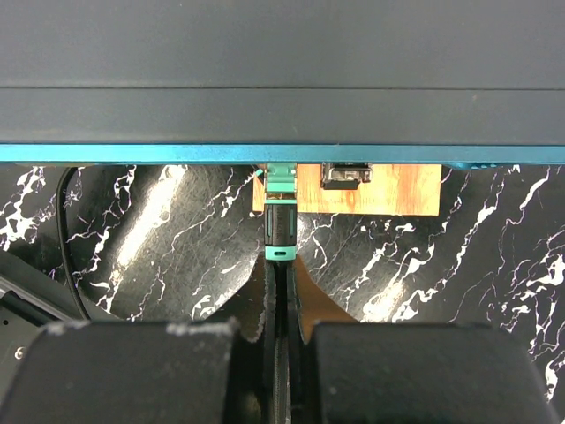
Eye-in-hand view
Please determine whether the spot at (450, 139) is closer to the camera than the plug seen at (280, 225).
yes
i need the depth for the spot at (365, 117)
9.7cm, roughly.
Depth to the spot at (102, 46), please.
The spot at (102, 46) sits about 9.5cm away.
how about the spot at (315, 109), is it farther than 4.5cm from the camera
yes
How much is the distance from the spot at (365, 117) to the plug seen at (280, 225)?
It's about 4.9cm.
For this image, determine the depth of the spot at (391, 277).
Roughly 43.1cm.
